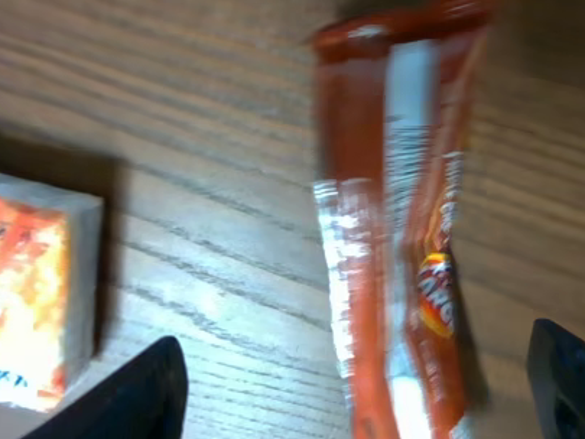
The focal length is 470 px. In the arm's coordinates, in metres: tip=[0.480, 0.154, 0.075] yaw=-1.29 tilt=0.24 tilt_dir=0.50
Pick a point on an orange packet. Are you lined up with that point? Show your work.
Orange packet: at (3, 230)
Going straight down, the gripper lands at: (355, 264)
Offset right in the picture ≈ -0.114 m
Offset up in the picture ≈ 0.013 m
Picture right, in the arm's axes = (cos(yaw), sin(yaw)) = (cos(-1.29), sin(-1.29)) = (0.277, -0.961)
Picture up, in the arm's axes = (-sin(yaw), cos(yaw)) = (0.961, 0.277)
Move = offset right · picture right + offset up · picture up = -0.114 · (0.277, -0.961) + 0.013 · (0.961, 0.277) = (-0.019, 0.113) m
Goal = tip + move = (0.480, 0.154) + (-0.019, 0.113) = (0.461, 0.267) m
Length of the move = √((-0.019)² + 0.113²) = 0.115 m
Lined up (within 0.02 m)? 0.115 ≥ 0.02, so no
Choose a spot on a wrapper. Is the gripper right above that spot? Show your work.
Wrapper: at (397, 55)
Going straight down, the gripper lands at: (355, 264)
Offset right in the picture ≈ 0.012 m
Offset up in the picture ≈ 0.067 m
Picture right, in the arm's axes = (cos(yaw), sin(yaw)) = (cos(-1.29), sin(-1.29)) = (0.277, -0.961)
Picture up, in the arm's axes = (-sin(yaw), cos(yaw)) = (0.961, 0.277)
Move = offset right · picture right + offset up · picture up = 0.012 · (0.277, -0.961) + 0.067 · (0.961, 0.277) = (0.068, 0.007) m
Goal = tip + move = (0.480, 0.154) + (0.068, 0.007) = (0.548, 0.161) m
Length of the move = √(0.068² + 0.007²) = 0.068 m
Lined up (within 0.02 m)? 0.068 ≥ 0.02, so no
